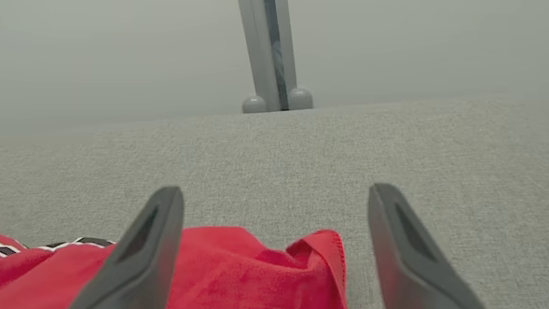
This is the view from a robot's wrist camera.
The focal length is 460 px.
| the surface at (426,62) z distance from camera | 0.70 meters |
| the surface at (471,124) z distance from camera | 0.37 meters |
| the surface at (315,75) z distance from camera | 0.73 meters |
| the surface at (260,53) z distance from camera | 0.71 meters |
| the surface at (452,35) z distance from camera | 0.67 meters |
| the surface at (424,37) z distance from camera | 0.67 meters |
